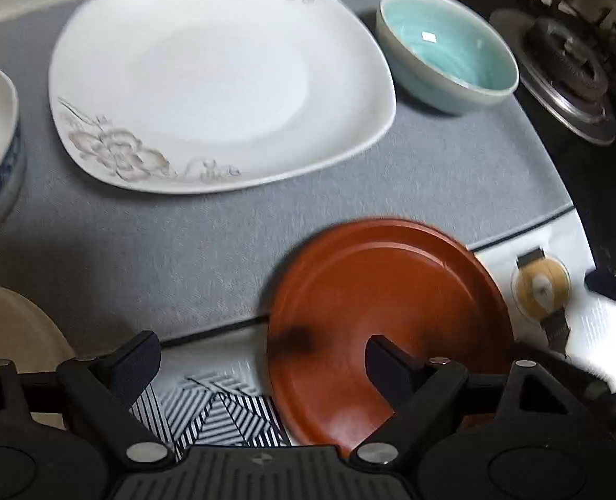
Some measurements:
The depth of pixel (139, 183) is 17 centimetres.
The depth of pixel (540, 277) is 25 centimetres.
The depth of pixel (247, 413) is 18 centimetres.
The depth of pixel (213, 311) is 19 centimetres.
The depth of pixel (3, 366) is 8 centimetres.
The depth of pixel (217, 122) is 23 centimetres.
